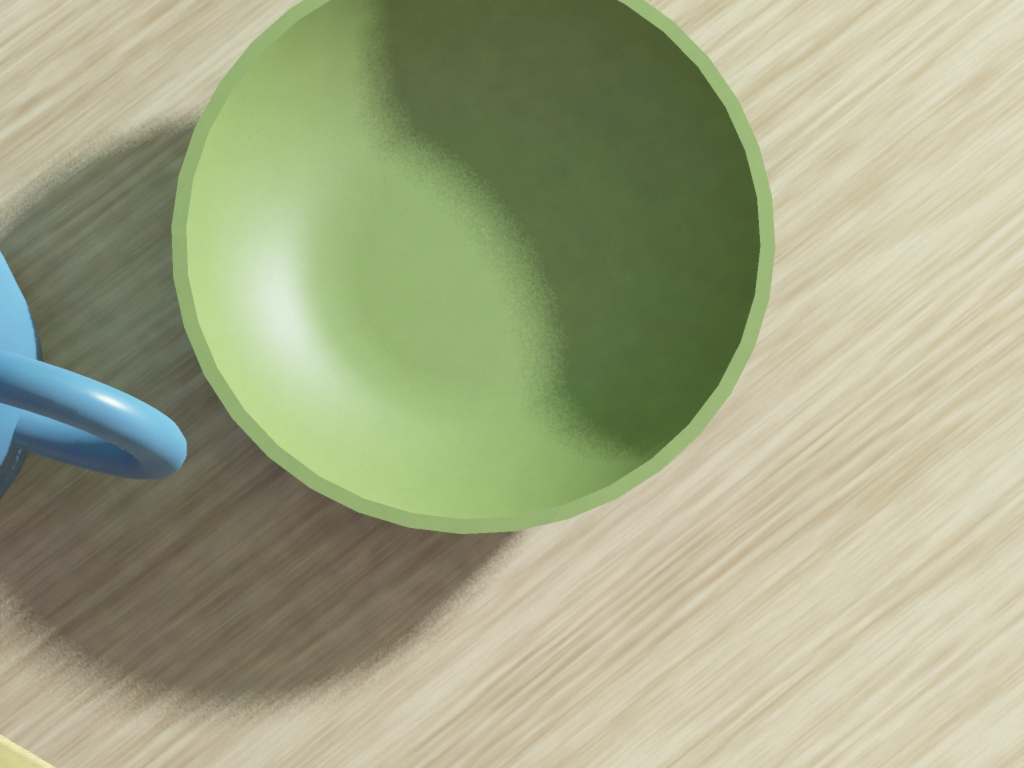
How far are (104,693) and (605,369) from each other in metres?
0.122

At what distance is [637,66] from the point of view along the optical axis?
812 millimetres

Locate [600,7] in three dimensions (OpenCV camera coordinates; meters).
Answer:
(0.018, -0.077, 0.807)

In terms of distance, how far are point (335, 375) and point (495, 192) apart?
5.1 cm

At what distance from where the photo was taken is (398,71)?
2.690 ft

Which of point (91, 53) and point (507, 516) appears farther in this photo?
point (91, 53)

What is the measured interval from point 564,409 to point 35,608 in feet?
0.378

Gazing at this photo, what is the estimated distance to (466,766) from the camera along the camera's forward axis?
31.47 inches

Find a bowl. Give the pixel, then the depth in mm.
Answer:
(473, 252), 818 mm

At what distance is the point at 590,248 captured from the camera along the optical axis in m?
0.818

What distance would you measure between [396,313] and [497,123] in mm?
46

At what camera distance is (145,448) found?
29.64 inches

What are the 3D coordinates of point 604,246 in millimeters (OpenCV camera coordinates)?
(19, -28, 818)

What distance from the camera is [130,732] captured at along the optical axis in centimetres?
80.1

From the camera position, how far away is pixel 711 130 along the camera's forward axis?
0.805 m

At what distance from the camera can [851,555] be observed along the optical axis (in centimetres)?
80.9
